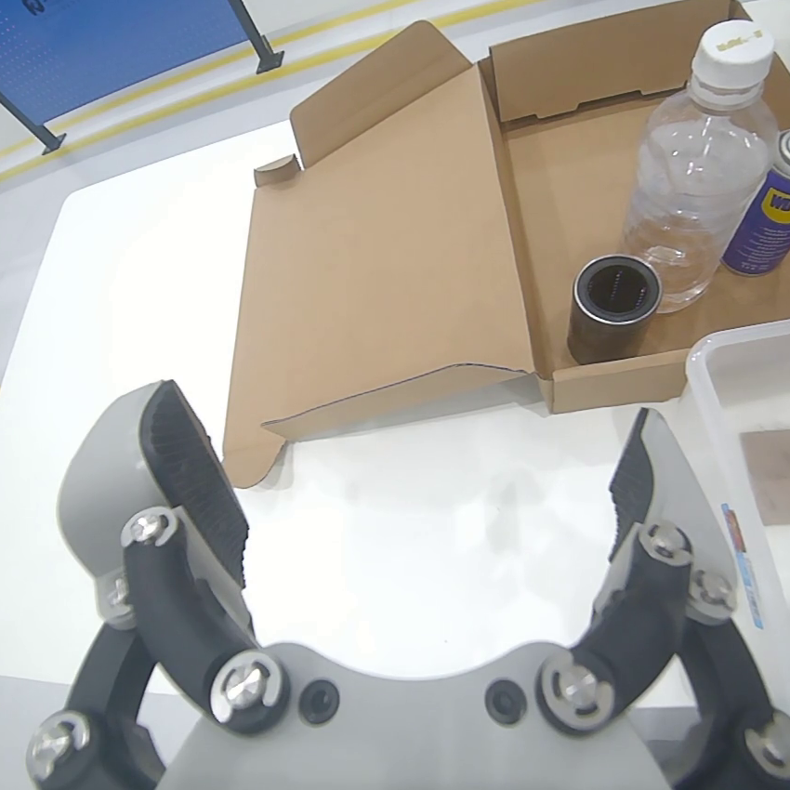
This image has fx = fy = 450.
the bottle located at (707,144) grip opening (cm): 6.2
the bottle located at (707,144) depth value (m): 0.205
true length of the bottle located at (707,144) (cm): 12.5
